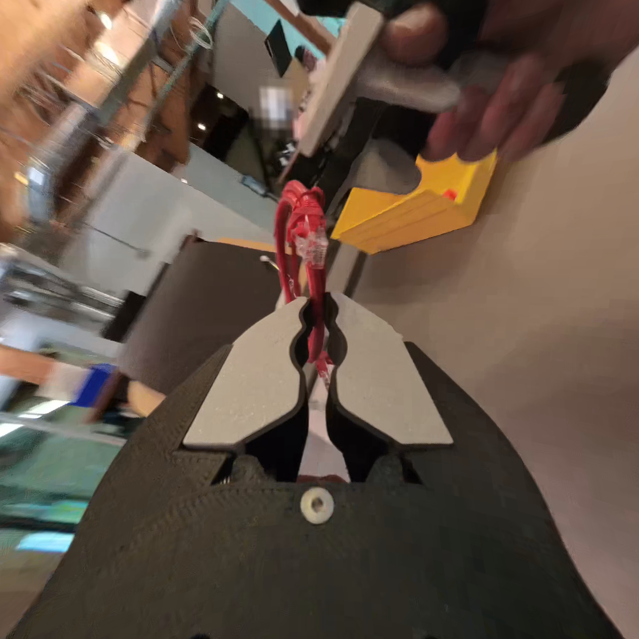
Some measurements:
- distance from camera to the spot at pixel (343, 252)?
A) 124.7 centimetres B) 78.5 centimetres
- B)
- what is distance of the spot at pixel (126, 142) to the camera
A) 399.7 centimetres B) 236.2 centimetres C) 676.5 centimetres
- A)
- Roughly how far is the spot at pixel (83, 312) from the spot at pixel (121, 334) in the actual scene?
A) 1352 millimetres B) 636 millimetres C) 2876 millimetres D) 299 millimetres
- C)
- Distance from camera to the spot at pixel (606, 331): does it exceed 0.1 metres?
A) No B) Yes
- B)
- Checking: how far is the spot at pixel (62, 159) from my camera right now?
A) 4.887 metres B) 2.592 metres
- B)
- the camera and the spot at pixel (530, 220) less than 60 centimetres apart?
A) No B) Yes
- B)
